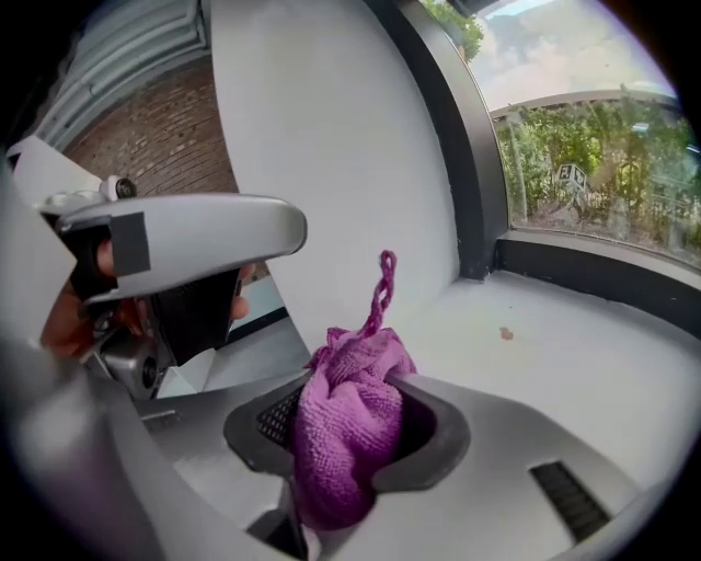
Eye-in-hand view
Camera distance of the cloth at pixel x=344, y=428? I need it in m. Number only.
Answer:
0.058
Is pixel x=460, y=260 nearer to the point the photo was taken from than pixel x=471, y=351? Return a boolean.
Answer:
False
How far are the cloth at pixel x=344, y=428 and pixel x=412, y=230 from each other? I need it in m. Number only.
Answer:
0.191
Pixel x=239, y=345 is further than pixel x=371, y=195 by how much? I need it in m. Number only.
Answer:
0.899
